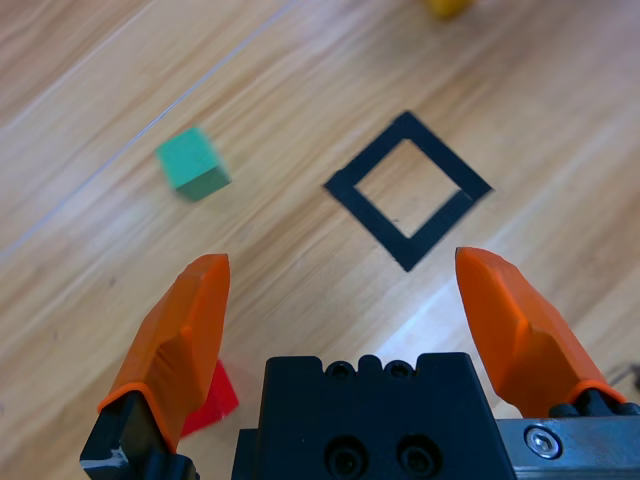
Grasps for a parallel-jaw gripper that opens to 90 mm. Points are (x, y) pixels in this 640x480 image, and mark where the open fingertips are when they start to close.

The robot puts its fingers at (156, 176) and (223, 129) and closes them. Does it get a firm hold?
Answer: Yes

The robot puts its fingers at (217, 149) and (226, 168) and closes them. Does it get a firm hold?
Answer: No

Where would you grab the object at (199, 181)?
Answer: [[168, 187], [232, 152]]

